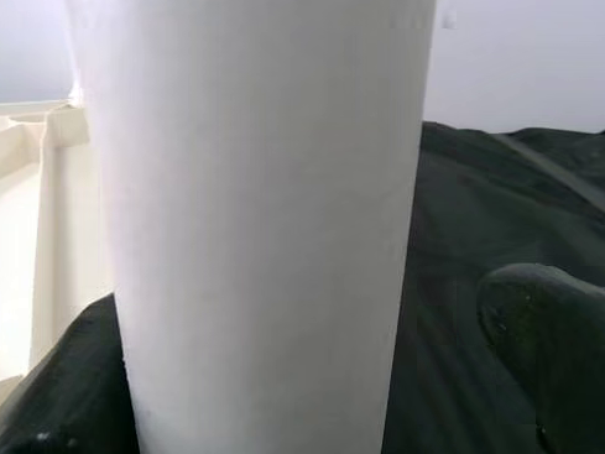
Judging by eye, the spot at pixel (532, 327) is 0.080 m from the camera.
Between the spot at pixel (21, 395) and the spot at pixel (523, 381), the one that comes first in depth is the spot at pixel (21, 395).
From the camera's viewpoint, the closer of the spot at pixel (380, 313) and the spot at pixel (511, 151) is the spot at pixel (380, 313).
Along the camera's viewing axis, the spot at pixel (130, 375) is 0.062 m out.
The Euclidean distance from the spot at pixel (511, 151) to the spot at pixel (21, 395) measures 0.472 m.
